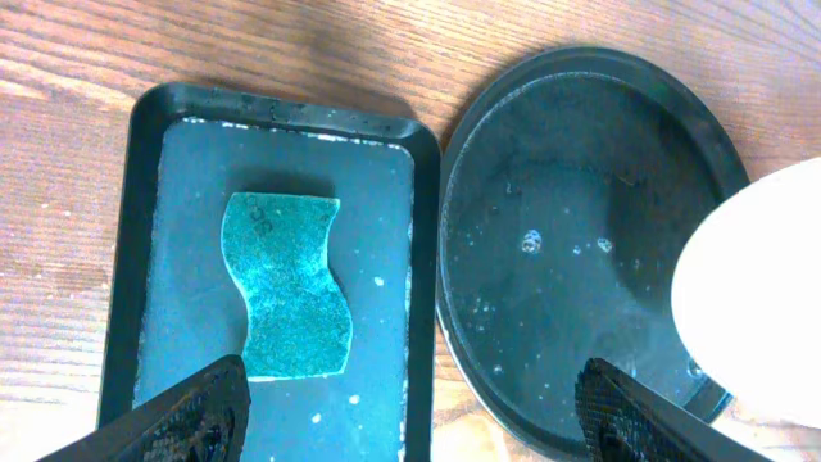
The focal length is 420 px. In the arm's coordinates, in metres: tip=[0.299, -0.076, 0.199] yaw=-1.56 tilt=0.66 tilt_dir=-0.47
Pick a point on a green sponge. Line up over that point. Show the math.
Green sponge: at (285, 306)
Where the gripper would land: (313, 316)
Offset right in the picture ~ -0.018 m
Offset up in the picture ~ 0.006 m
Picture right, in the arm's axes = (cos(yaw), sin(yaw)) = (cos(-1.56), sin(-1.56)) = (0.011, -1.000)
Picture up, in the arm's axes = (-sin(yaw), cos(yaw)) = (1.000, 0.011)
Move = offset right * picture right + offset up * picture up = -0.018 * (0.011, -1.000) + 0.006 * (1.000, 0.011) = (0.006, 0.018) m
Goal = tip + move = (0.299, -0.076) + (0.006, 0.018) = (0.305, -0.058) m
Length of the move = sqrt(0.006**2 + 0.018**2) = 0.019 m
Lined up before the move (within 0.02 m)? 0.019 < 0.02, so yes
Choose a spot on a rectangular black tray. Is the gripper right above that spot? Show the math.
Rectangular black tray: at (372, 231)
Where the gripper would land: (313, 316)
Offset right in the picture ~ 0.043 m
Offset up in the picture ~ 0.060 m
Picture right, in the arm's axes = (cos(yaw), sin(yaw)) = (cos(-1.56), sin(-1.56)) = (0.011, -1.000)
Picture up, in the arm's axes = (-sin(yaw), cos(yaw)) = (1.000, 0.011)
Move = offset right * picture right + offset up * picture up = 0.043 * (0.011, -1.000) + 0.060 * (1.000, 0.011) = (0.060, -0.042) m
Goal = tip + move = (0.299, -0.076) + (0.060, -0.042) = (0.359, -0.118) m
Length of the move = sqrt(0.060**2 + (-0.042)**2) = 0.073 m
Lined up (within 0.02 m)? 0.073 >= 0.02, so no
